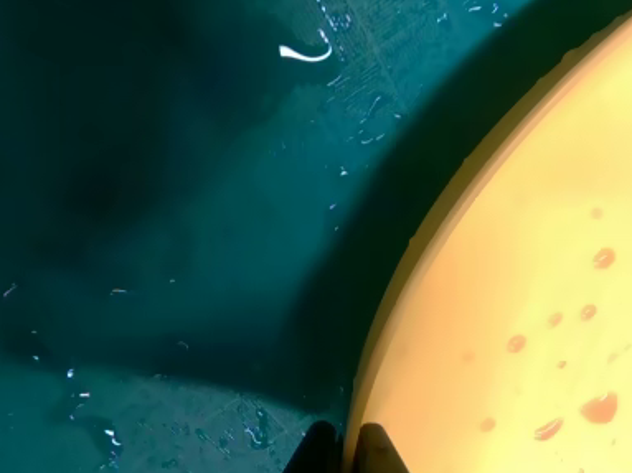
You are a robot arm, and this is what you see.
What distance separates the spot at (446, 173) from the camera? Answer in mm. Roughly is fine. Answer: Approx. 91 millimetres
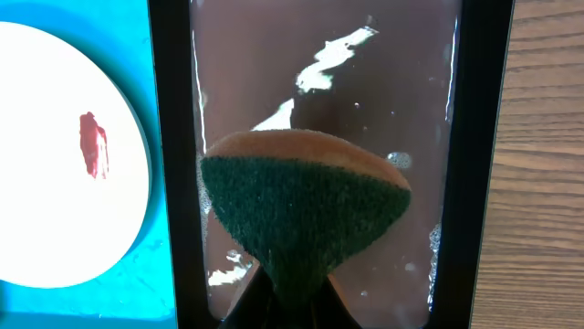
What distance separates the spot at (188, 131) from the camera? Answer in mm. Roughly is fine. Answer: Approx. 201 millimetres
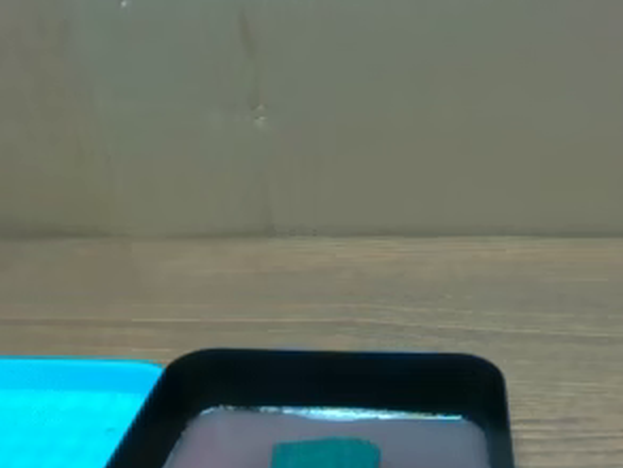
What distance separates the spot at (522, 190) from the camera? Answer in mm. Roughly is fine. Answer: Approx. 595 millimetres
